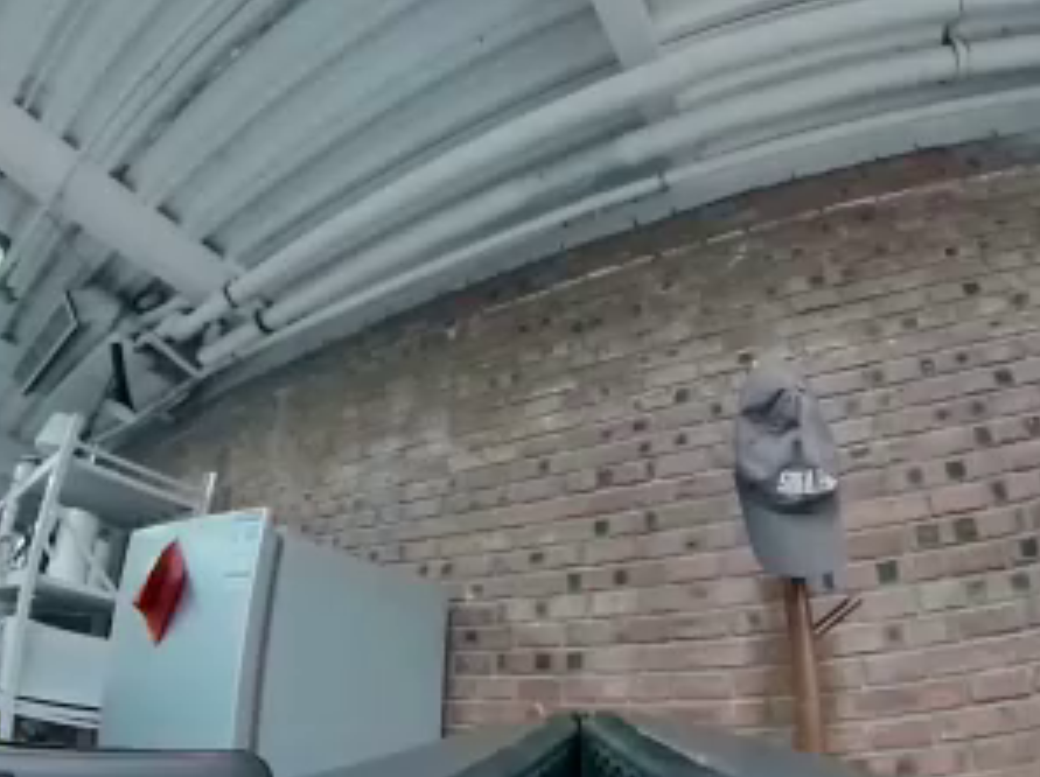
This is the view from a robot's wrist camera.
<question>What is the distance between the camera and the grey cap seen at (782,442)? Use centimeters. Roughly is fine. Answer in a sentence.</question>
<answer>The range from the camera to the grey cap seen at (782,442) is 61 centimeters.</answer>
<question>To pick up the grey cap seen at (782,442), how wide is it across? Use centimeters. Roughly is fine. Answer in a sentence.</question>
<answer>The true width of the grey cap seen at (782,442) is 12 centimeters.</answer>
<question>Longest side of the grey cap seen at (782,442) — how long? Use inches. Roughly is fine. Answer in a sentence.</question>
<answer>The object referred to as the grey cap seen at (782,442) is roughly 11 inches long.</answer>
